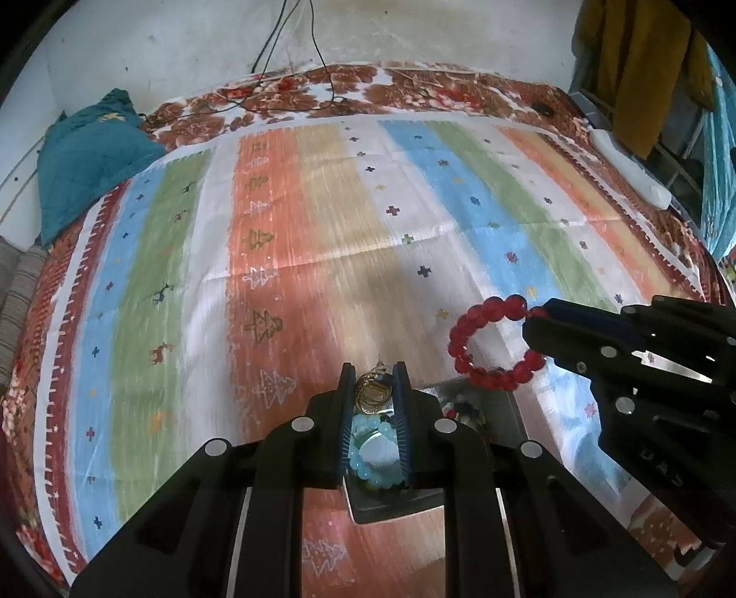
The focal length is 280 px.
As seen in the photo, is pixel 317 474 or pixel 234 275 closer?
pixel 317 474

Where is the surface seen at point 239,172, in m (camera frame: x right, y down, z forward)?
(-0.236, -0.231, 0.421)

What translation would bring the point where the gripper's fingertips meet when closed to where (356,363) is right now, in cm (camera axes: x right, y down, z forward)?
(-1.6, 2.3, 13.7)

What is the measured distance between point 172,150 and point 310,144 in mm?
367

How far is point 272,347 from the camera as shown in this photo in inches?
10.48

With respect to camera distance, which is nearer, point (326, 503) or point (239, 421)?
point (326, 503)

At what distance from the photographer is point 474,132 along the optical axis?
575 mm

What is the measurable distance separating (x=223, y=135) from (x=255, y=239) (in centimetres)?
39.7

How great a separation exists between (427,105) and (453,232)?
0.539 metres

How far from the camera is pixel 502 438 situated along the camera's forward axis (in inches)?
8.02

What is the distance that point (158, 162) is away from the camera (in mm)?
456

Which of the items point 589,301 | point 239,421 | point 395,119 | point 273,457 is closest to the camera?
point 273,457

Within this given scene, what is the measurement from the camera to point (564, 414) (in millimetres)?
234

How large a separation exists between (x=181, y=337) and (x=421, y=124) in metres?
0.640

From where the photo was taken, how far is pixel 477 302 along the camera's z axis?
1.017 ft

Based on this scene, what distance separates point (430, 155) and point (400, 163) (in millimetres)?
76

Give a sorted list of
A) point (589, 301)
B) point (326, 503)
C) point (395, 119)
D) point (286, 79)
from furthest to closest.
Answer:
1. point (286, 79)
2. point (395, 119)
3. point (589, 301)
4. point (326, 503)

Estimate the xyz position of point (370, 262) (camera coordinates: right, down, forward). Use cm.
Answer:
(-0.4, -4.9, 33.5)

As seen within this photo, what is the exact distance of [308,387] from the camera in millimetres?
249

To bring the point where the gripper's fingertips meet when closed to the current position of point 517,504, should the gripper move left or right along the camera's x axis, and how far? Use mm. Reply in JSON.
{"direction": "right", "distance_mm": 37}

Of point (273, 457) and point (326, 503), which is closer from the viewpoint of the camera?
point (273, 457)

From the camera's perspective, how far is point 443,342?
28.6 cm

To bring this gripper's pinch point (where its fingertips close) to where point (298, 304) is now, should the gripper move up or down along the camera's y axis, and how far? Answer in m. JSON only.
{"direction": "up", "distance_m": 0.034}

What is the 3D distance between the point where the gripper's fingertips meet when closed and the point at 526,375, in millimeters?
85

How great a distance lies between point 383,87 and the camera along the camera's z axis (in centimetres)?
64.6

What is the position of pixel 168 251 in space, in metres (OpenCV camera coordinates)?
(-0.297, -0.075, 0.326)

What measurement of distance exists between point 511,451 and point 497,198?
1.494 feet
